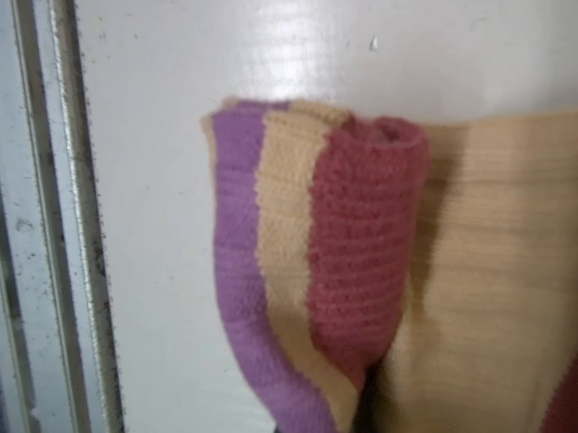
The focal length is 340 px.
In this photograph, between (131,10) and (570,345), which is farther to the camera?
(131,10)

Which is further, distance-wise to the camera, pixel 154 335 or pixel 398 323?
pixel 154 335

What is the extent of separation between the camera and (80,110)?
12.9cm

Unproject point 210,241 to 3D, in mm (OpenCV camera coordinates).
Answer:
(-25, 8, 117)

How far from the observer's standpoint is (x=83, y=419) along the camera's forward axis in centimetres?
15.7

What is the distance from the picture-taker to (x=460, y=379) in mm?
86

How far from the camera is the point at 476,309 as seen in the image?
8.3cm

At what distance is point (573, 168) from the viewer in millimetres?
70

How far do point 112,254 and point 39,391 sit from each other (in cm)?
7.5

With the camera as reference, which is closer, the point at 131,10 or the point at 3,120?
the point at 131,10

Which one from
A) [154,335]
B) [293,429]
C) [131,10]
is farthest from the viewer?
[154,335]

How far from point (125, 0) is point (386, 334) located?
0.400ft

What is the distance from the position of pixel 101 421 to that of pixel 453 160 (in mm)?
163

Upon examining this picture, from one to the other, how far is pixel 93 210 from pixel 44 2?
6.8 cm

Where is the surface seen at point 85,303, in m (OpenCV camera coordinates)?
(-0.077, 0.031, 0.142)

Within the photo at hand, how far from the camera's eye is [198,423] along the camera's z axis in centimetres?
13.5

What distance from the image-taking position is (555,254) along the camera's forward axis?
75 millimetres

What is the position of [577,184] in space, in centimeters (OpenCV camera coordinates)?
(6.5, -0.7, 7.0)

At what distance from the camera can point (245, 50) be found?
0.326ft

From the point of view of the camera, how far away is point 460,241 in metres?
0.082

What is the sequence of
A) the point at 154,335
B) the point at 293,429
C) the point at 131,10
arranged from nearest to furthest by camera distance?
the point at 293,429 < the point at 131,10 < the point at 154,335

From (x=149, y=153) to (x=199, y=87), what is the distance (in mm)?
28

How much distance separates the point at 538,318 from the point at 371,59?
0.074m
